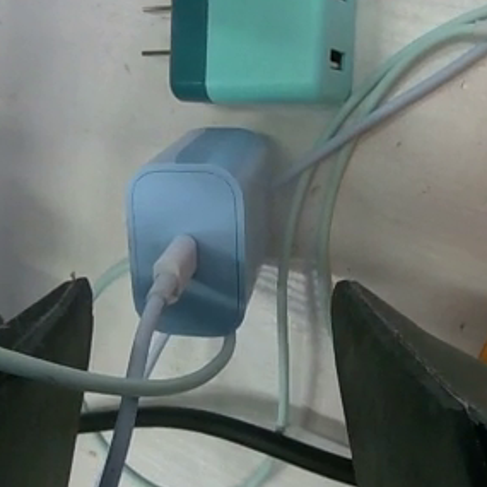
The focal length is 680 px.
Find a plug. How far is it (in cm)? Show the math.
Position in the image: (262, 28)
Opposite edges: (171, 21), (354, 21)
Apparent size = 354 - 171 = 183 px
Physical size ≈ 4.9 cm
Distance from the camera = focal length × physical size / apparent size = 680 × 4.9 / 183 = 18.2 cm
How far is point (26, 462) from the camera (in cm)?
10.2
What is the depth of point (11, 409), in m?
0.094
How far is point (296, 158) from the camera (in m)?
0.197
